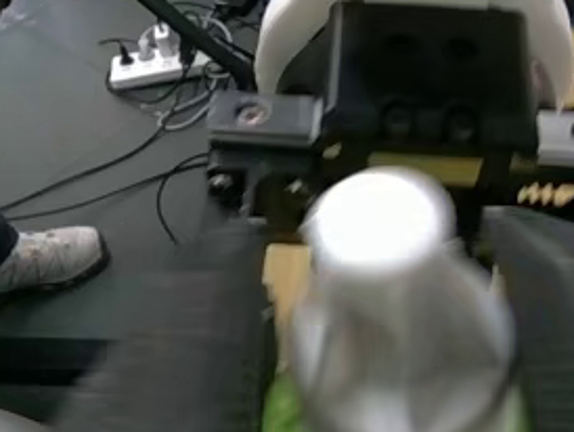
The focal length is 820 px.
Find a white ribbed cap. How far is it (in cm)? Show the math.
Location: (399, 334)
Edges: (290, 340), (512, 340)
Apparent span = 512 - 290 = 222 px
Physical span ~ 2.4 cm
Distance = focal length * physical span / apparent span = 820 * 2.4 / 222 = 8.9 cm
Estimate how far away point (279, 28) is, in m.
0.156
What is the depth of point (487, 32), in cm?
13.7
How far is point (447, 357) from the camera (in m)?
0.086
